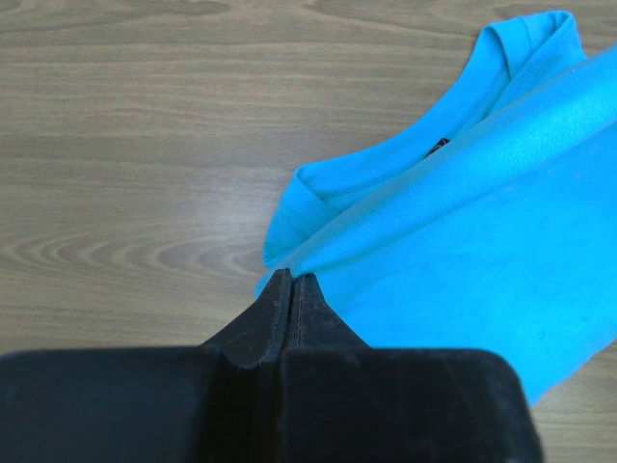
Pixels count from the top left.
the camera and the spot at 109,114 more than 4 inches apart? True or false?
true
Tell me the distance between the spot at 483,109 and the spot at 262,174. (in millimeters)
147 millimeters
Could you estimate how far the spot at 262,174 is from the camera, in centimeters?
24 centimeters
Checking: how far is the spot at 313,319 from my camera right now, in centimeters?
9 centimeters
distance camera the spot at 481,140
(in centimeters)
14 centimeters
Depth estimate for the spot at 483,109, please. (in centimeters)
24 centimeters
